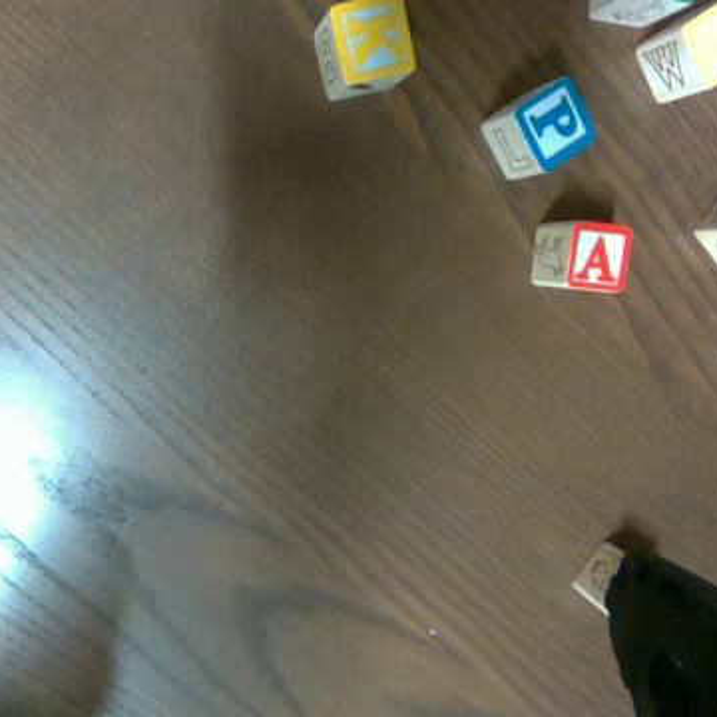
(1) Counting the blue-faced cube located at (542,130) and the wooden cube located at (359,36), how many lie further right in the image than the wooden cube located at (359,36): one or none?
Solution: One.
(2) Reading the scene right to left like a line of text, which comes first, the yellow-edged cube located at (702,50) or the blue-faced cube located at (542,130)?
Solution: The yellow-edged cube.
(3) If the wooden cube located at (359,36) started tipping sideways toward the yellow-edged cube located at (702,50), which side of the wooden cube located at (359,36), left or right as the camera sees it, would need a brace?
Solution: Right.
